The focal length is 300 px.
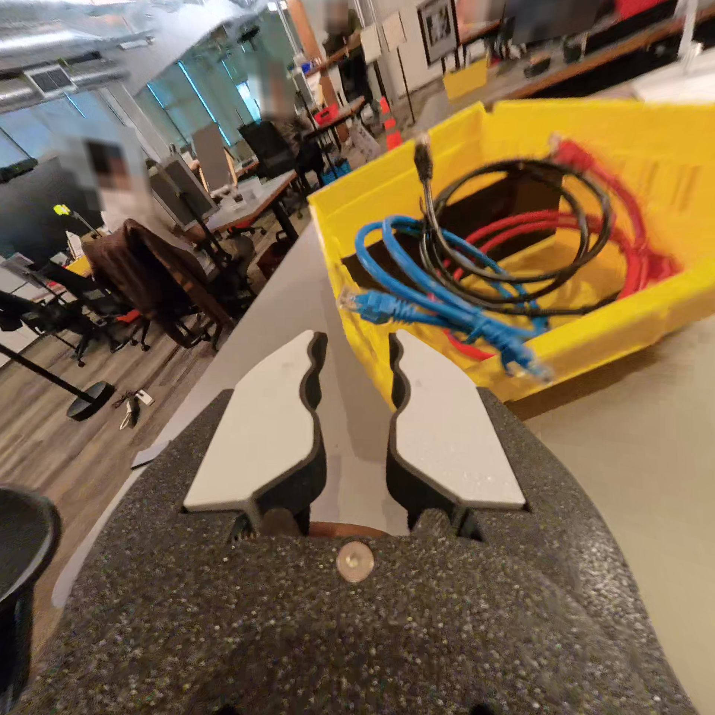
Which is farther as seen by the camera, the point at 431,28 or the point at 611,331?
the point at 431,28

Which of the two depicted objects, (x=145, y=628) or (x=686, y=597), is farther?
(x=686, y=597)

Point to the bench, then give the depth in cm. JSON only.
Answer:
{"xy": [619, 503], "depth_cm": 14.5}

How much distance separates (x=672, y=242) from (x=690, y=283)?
0.074 meters

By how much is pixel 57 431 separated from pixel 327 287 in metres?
3.367

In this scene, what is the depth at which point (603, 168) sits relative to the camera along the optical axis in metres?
0.194

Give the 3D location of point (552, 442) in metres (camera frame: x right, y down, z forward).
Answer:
(0.113, 0.049, 0.174)

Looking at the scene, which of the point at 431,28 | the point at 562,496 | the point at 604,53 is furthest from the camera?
the point at 431,28

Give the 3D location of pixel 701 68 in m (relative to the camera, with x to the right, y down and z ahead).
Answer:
(0.428, -0.359, 0.373)

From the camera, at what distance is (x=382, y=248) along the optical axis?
0.262 m

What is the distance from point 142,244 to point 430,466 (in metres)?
2.081

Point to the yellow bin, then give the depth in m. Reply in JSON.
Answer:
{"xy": [580, 348], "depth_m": 0.142}

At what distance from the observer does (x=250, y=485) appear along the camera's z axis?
0.065 meters

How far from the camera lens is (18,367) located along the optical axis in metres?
4.464

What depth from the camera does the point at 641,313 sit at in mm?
135

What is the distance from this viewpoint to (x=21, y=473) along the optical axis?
89.83 inches

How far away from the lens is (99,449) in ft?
6.787

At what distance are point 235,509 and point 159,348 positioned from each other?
11.102 ft

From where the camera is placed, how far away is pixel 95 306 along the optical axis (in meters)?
2.778
